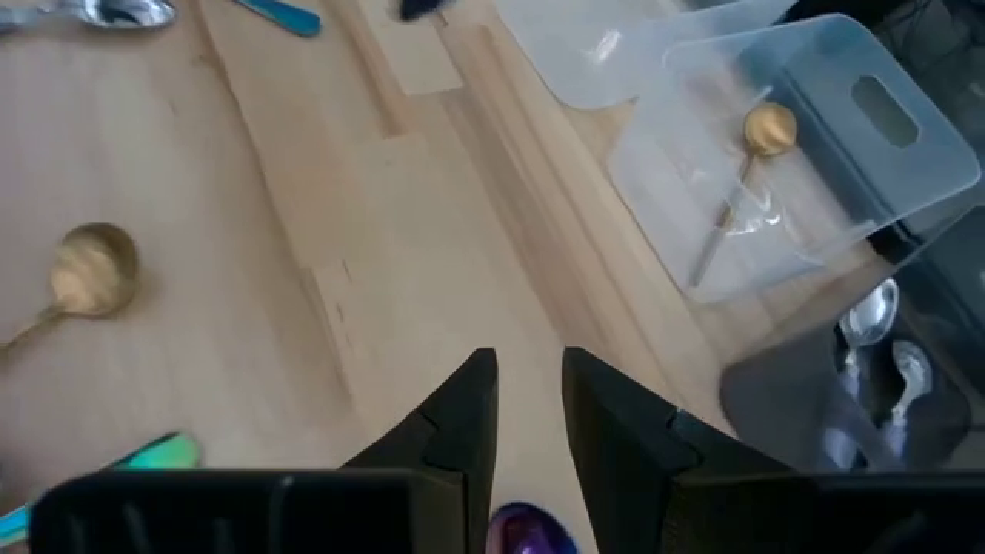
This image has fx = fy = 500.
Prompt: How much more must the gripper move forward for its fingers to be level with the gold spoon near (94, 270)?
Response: 0.099m

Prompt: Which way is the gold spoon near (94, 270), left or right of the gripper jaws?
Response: left

